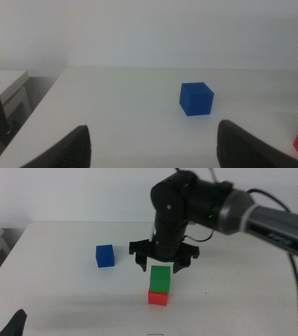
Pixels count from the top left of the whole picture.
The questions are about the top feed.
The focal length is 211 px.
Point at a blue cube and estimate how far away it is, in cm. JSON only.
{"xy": [196, 98], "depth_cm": 42.2}
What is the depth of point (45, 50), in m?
0.635
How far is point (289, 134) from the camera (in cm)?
40.4
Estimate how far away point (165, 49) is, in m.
0.646
